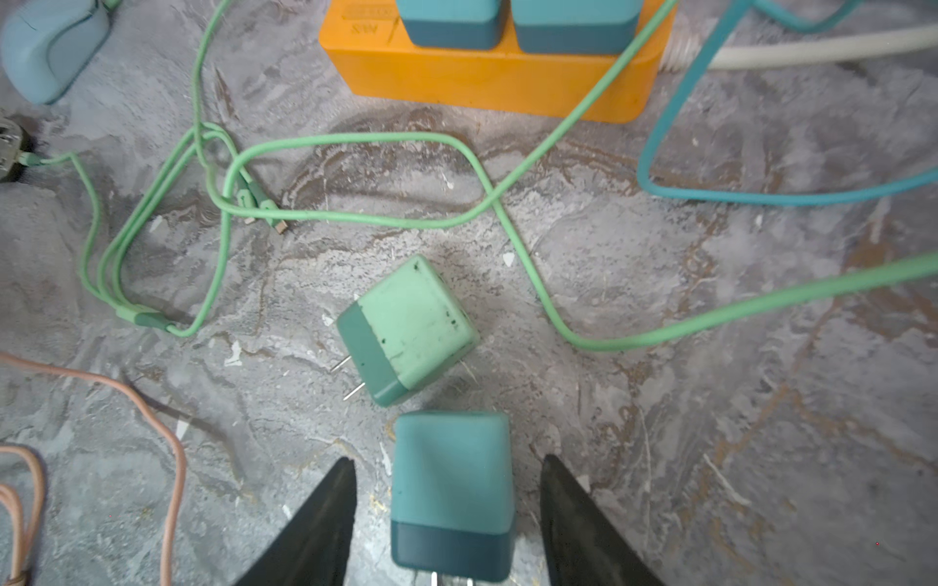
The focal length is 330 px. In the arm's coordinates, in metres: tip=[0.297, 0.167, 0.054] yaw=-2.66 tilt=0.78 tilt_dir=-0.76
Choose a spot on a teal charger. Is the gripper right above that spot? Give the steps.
Teal charger: at (451, 483)
Where the gripper would land: (467, 463)
Gap right in the image ≈ -0.005 m
Gap up in the image ≈ -0.006 m
Image right, in the arm's axes = (cos(yaw), sin(yaw)) = (cos(-2.66), sin(-2.66)) = (-0.886, -0.463)
Image up, in the arm's axes = (-sin(yaw), cos(yaw)) = (0.463, -0.886)
Move = gap right × image right + gap up × image up = -0.005 × (-0.886, -0.463) + (-0.006) × (0.463, -0.886) = (0.002, 0.008) m
Target = tip + move = (0.297, 0.167) + (0.002, 0.008) = (0.299, 0.175) m
Length of the move = √(0.002² + 0.008²) = 0.008 m
Lined up (within 0.02 m)? 0.008 < 0.02, so yes
